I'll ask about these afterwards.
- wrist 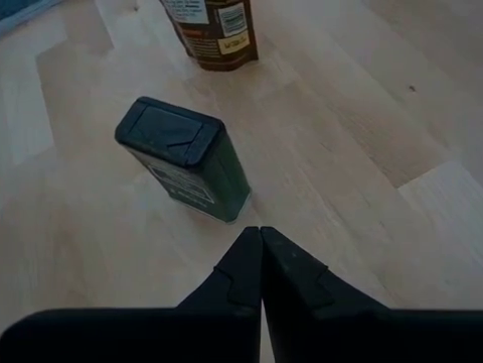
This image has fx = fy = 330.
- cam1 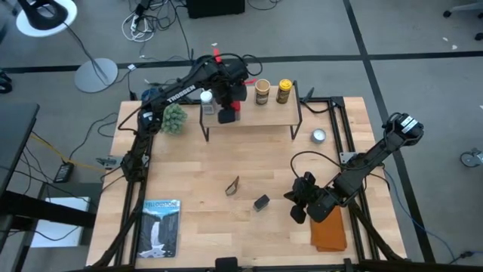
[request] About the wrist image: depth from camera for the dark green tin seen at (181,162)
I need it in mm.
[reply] Its depth is about 160 mm.
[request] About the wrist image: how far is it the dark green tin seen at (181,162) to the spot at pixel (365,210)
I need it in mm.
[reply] 125 mm or so.
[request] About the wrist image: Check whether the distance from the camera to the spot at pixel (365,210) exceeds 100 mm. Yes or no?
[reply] Yes
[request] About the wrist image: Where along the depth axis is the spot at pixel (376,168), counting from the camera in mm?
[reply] 224 mm from the camera.
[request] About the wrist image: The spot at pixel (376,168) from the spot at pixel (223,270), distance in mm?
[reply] approx 181 mm
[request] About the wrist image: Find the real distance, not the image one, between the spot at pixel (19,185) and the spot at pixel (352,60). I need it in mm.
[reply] Just about 303 mm.
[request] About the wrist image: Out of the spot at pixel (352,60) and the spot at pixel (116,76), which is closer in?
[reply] That would be the spot at pixel (352,60).
